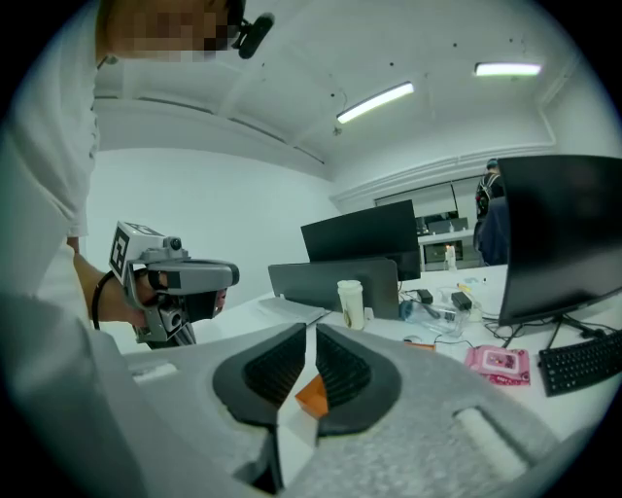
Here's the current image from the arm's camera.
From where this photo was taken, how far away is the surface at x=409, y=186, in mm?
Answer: Roughly 2810 millimeters
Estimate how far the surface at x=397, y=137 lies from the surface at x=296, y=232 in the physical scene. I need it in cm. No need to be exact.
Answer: Roughly 306 centimeters
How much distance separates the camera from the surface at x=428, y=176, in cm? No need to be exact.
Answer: Roughly 241 centimeters
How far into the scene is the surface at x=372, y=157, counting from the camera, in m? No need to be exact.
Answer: Roughly 2.96 meters
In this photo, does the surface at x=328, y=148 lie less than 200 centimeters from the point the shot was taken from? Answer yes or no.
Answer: No
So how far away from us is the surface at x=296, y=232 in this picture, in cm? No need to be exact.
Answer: Roughly 245 centimeters
